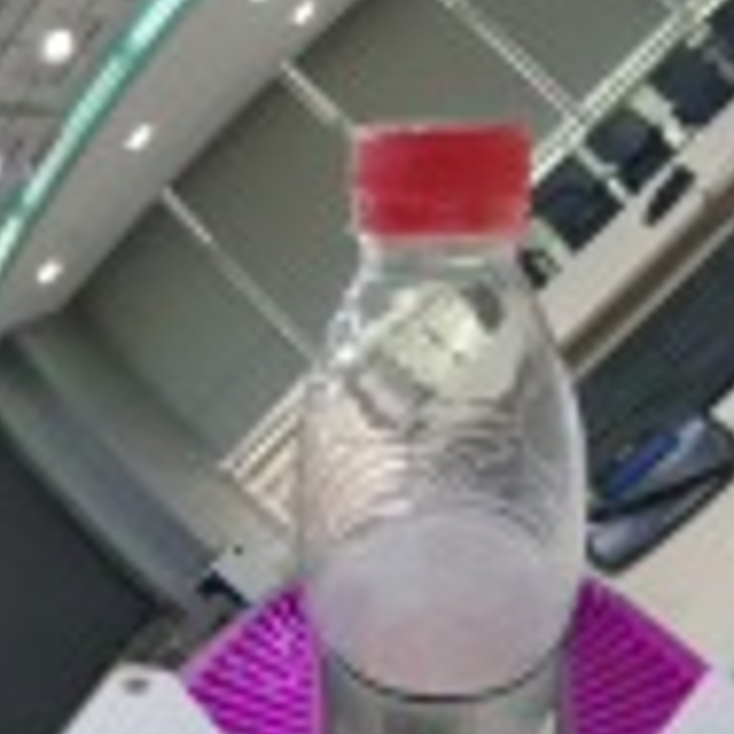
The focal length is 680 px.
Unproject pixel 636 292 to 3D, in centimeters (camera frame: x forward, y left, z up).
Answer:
(163.6, -68.3, 18.3)

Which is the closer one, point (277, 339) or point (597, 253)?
point (597, 253)

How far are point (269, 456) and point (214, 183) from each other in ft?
7.351

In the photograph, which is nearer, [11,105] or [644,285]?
[644,285]

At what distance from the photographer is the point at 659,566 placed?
2.017ft

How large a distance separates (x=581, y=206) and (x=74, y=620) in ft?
14.098

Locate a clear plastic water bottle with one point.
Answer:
(441, 495)

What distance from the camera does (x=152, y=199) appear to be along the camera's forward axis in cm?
520.5

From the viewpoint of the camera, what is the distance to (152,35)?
3206 millimetres

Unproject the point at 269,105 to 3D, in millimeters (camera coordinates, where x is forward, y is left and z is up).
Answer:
(5153, 819, 2069)

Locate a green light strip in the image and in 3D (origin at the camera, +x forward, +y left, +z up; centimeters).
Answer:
(97,89), at (336.9, 154.2, 149.5)

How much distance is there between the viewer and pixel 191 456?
17.252 ft

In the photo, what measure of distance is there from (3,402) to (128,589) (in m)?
1.565

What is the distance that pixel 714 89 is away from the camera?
13.959ft

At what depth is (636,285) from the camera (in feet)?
5.351

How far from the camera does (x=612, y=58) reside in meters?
4.787

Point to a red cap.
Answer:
(441, 183)

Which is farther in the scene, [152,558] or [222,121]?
[222,121]

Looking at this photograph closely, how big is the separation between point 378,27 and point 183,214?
2.184 meters

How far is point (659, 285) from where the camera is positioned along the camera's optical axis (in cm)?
161.4
